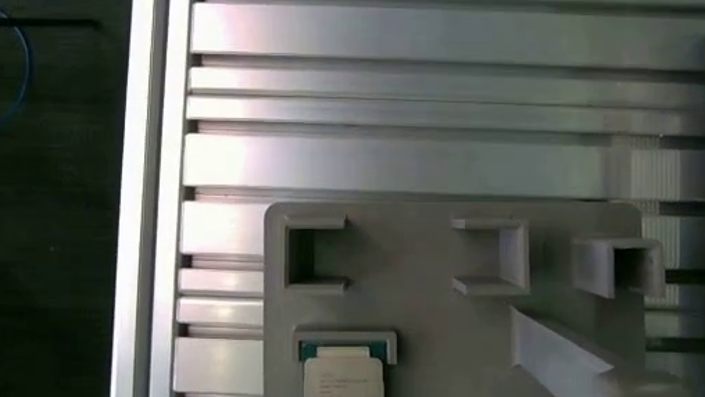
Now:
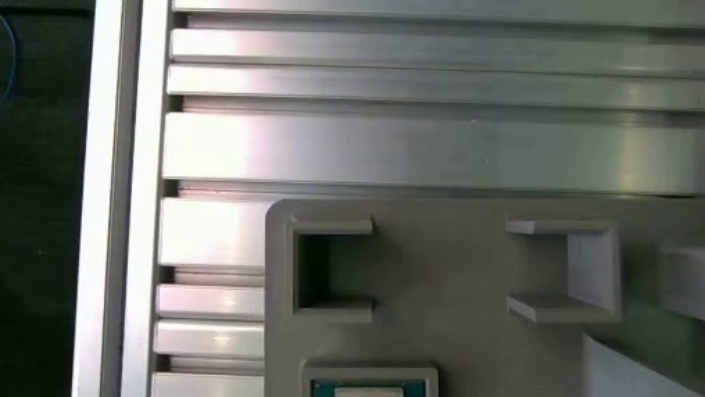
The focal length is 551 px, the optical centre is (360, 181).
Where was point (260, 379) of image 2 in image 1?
[260, 342]
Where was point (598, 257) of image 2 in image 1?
[516, 246]
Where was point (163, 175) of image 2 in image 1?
[183, 183]
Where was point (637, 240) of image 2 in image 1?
[556, 234]
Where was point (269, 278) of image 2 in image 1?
[267, 263]
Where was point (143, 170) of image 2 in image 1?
[168, 178]
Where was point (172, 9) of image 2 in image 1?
[190, 51]
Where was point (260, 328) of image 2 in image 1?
[260, 302]
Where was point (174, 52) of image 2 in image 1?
[192, 85]
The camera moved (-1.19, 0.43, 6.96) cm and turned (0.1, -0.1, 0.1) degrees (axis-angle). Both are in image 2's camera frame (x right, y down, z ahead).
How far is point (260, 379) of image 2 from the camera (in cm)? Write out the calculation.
Match in image 1: (260, 342)
Lens distortion: small
Without the rotation = (260, 342) rotated by (-0.1, 0.1, -0.1) degrees = (261, 343)
Disparity in y = 343 - 379 = -36 px
Pixels from centre = 343 - 181 = 162 px
Depth = (focal length * move down - pixels from centre * move ahead) / disparity = (551 * 0.43 - 162 * 6.96) / (-36) = (236.93 - 1127.52) / (-36) = -890.59 / (-36) = 24.7 cm
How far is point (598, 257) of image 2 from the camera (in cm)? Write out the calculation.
Match in image 1: (516, 246)
Lens distortion: small
Without the rotation = (516, 246) rotated by (-0.1, 0.1, -0.1) degrees = (517, 247)
Disparity in x = 517 - 598 = -81 px
Pixels from centre = 517 - 360 = 157 px
Depth = (focal length * move right - pixels from centre * move ahead) / disparity = (551 * (-1.19) - 157 * 6.96) / (-81) = (-655.69 - 1092.72) / (-81) = -1748.41 / (-81) = 21.6 cm
